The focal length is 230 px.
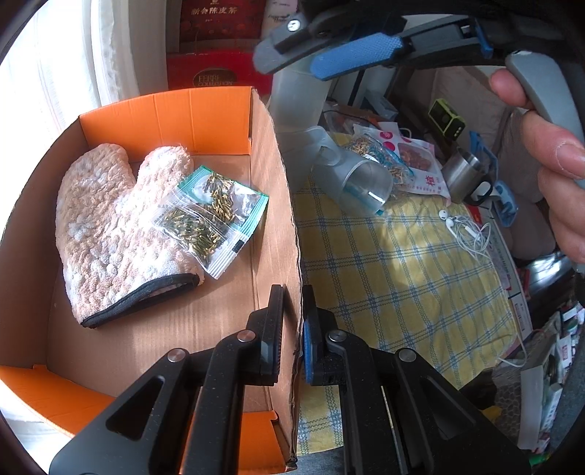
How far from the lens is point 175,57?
1.189ft

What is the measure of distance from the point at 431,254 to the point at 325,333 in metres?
0.262

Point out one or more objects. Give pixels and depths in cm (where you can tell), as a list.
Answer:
- fluffy peach-and-white oven mitt (113, 227)
- steel mug (464, 175)
- yellow checked tablecloth (395, 267): 24.5 cm

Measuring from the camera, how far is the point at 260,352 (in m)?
0.074

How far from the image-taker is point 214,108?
214 mm

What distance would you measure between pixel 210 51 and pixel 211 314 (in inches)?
21.65

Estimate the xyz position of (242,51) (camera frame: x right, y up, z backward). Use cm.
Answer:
(-10.3, 44.2, -40.8)

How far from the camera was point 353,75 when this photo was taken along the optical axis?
2.574 feet

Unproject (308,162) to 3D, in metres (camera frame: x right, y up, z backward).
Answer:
(0.025, 0.079, -0.239)

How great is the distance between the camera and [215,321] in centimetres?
17.6

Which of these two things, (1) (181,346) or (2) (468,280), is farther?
(2) (468,280)

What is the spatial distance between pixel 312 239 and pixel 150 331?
7.37 inches

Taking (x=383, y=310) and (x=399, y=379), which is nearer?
(x=399, y=379)

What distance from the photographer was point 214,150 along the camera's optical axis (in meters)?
0.260

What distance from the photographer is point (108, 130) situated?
0.644ft

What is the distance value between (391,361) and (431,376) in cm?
1.8

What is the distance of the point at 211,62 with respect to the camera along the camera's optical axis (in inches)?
15.90

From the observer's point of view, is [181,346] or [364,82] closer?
[181,346]
